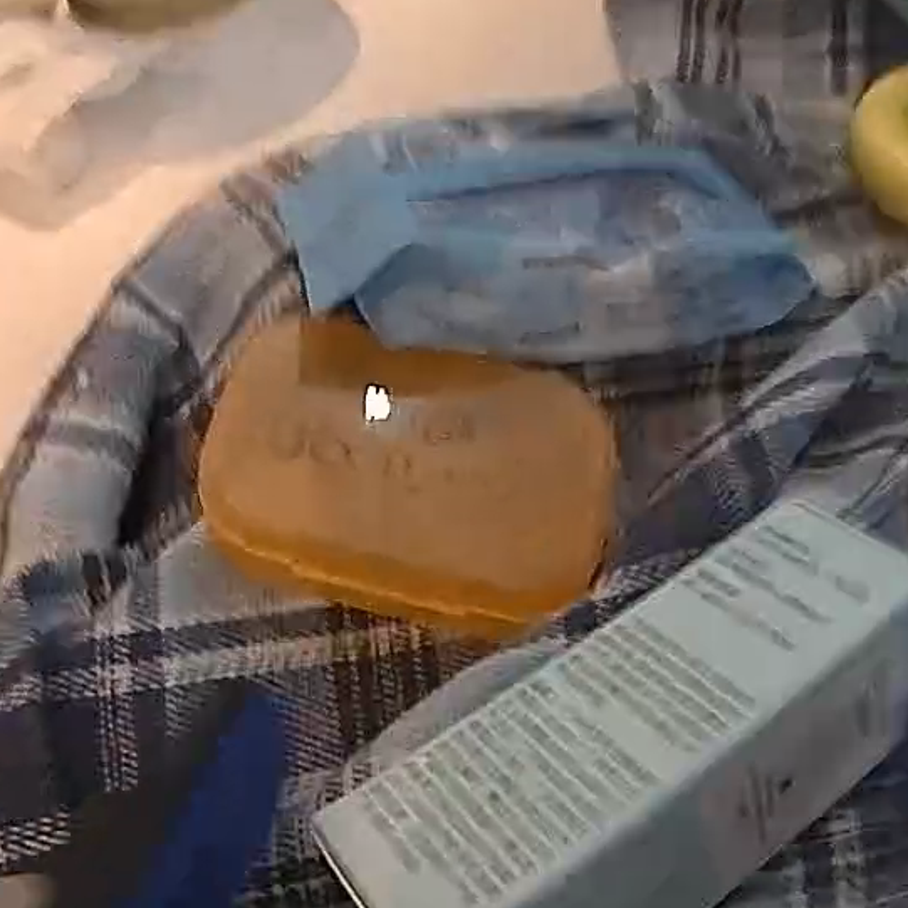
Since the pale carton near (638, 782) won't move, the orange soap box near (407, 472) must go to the right in the image to meet it.
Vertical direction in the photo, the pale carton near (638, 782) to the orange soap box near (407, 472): up.
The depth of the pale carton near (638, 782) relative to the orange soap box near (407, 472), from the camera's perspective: closer.
